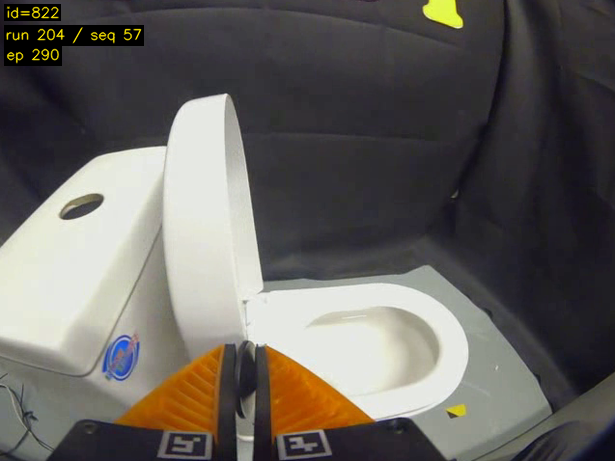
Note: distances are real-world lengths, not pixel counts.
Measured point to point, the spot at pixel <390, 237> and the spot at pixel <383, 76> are 0.8 m apart.
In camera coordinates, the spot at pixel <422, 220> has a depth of 1.3 m.
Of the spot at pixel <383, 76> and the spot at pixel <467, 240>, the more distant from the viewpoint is the spot at pixel <467, 240>.
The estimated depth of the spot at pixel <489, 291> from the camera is 1.3 m.
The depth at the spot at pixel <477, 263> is 1.3 m.
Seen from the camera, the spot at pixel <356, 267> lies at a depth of 1.4 m.
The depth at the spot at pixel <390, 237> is 1.3 m.
